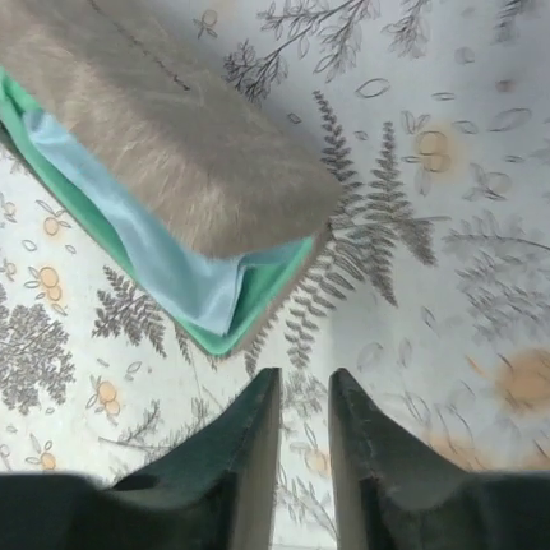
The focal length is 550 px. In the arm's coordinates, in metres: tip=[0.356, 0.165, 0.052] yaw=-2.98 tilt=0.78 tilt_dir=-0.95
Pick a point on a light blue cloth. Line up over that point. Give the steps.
Light blue cloth: pixel (143, 244)
Going straight down, the gripper lands at: (368, 336)
Gap right in the image ≈ -0.080 m
Gap up in the image ≈ 0.033 m
Image right, in the arm's axes = (cos(yaw), sin(yaw)) = (cos(-2.98), sin(-2.98)) = (-0.987, -0.161)
Image up, in the arm's axes = (-sin(yaw), cos(yaw)) = (0.161, -0.987)
Move = gap right × image right + gap up × image up = -0.080 × (-0.987, -0.161) + 0.033 × (0.161, -0.987) = (0.084, -0.020) m
Goal = tip + move = (0.356, 0.165) + (0.084, -0.020) = (0.440, 0.145) m
Length of the move = √(0.084² + (-0.020)²) = 0.086 m
Lined up to begin with (within 0.02 m)? 0.086 ≥ 0.02, so no
